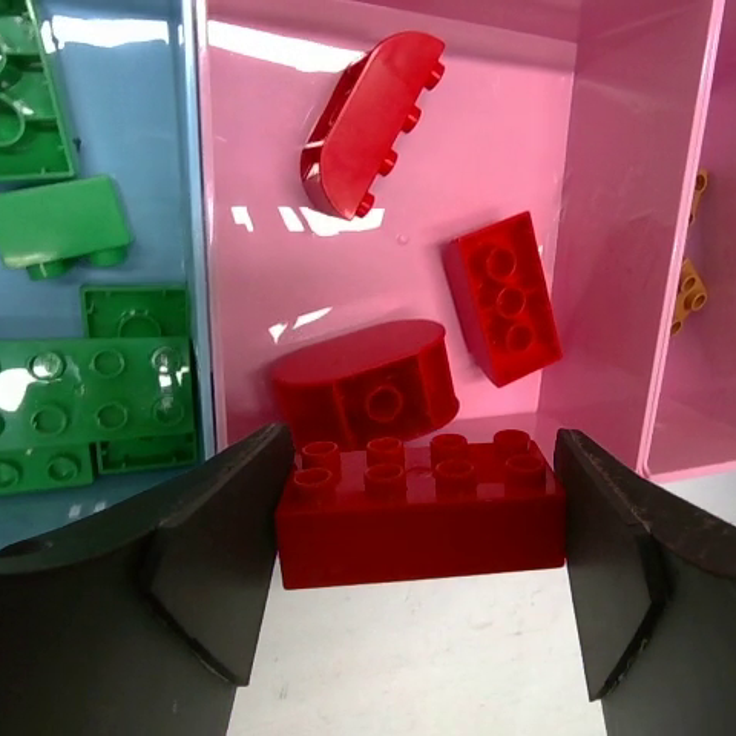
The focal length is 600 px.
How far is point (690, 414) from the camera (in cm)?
28.9
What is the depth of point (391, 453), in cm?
14.1
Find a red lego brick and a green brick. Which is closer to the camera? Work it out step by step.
Red lego brick: at (477, 512), depth: about 12.5 cm
Green brick: at (51, 226), depth: about 16.1 cm
Comparison: 12.5 < 16.1
Closer: red lego brick
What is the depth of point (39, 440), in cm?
17.4
